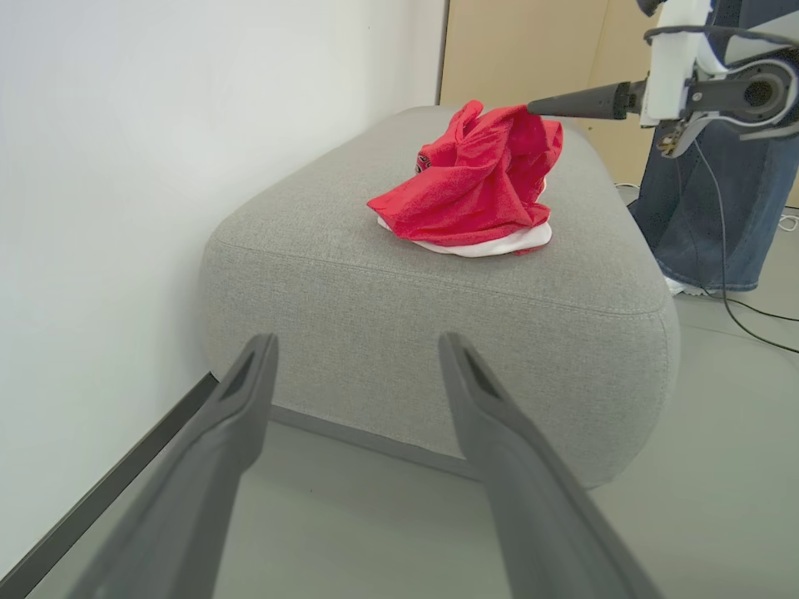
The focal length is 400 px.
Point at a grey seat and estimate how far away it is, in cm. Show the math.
Location: (313, 277)
Opposite edges: (204, 260), (676, 317)
Apparent size = √((676 - 204)² + (317 - 260)²) = 475 px
Real size ≈ 48.3 cm
Distance from the camera = focal length · real size / apparent size = 400 · 48.3 / 475 = 40.7 cm
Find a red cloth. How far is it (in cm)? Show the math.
Location: (464, 202)
Opposite edges: (427, 240), (547, 120)
Apparent size = √((547 - 427)² + (240 - 120)²) = 170 px
Real size ≈ 14.9 cm
Distance from the camera = focal length · real size / apparent size = 400 · 14.9 / 170 = 35.1 cm
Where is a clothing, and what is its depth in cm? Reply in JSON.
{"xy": [753, 165], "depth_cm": 73.6}
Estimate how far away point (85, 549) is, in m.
0.457
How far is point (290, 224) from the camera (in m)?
0.452
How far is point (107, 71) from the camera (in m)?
0.390
